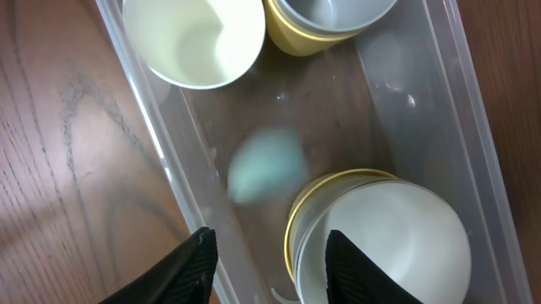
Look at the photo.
find the forward offset of the yellow bowl at pixel (290, 34) from the fingertips along the gripper's pointing direction
Use a full sentence.
Along where the gripper points, the separation between its tips and the yellow bowl at pixel (290, 34) is 11.3 centimetres.
L/R offset to the yellow bowl at pixel (290, 34) from the tips? Use a full sentence.
Relative to the jaws, the side-to-side position of the yellow bowl at pixel (290, 34) is 1.3 centimetres right.
Up-down offset from the TCP line to the yellow bowl at pixel (290, 34), per the wrist camera? Use a full sentence.
Looking through the wrist camera, the vertical separation between the gripper's forward line and the yellow bowl at pixel (290, 34) is 6.7 centimetres up.
